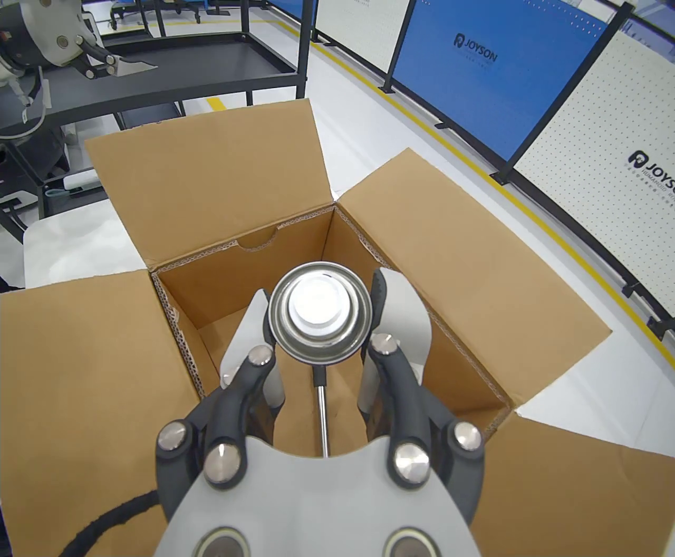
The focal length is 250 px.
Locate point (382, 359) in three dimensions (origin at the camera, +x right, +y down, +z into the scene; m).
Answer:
(0.017, 0.025, 0.082)

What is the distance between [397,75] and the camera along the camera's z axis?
2194 mm

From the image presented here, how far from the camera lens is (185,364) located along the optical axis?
20.6cm

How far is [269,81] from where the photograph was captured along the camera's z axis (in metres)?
0.615

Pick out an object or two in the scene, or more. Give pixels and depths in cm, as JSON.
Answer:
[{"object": "box", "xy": [211, 174], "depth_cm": 25.2}, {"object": "thin rod", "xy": [322, 418], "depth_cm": 32.6}, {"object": "can", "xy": [316, 316], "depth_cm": 9.4}]

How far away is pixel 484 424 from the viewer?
0.237 metres

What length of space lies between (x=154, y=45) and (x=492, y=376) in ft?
3.469

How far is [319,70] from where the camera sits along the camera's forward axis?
2.367 meters

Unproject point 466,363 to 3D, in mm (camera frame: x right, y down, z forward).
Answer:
(140, 83, 256)

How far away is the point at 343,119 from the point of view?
1.951m

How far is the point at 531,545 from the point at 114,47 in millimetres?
1133

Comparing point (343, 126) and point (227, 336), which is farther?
point (343, 126)

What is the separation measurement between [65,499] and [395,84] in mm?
2997

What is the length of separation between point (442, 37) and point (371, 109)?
736mm

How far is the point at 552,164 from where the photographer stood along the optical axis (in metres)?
1.654

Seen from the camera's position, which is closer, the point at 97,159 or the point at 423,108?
the point at 97,159

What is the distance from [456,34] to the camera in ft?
5.576

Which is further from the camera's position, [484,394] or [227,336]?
[227,336]
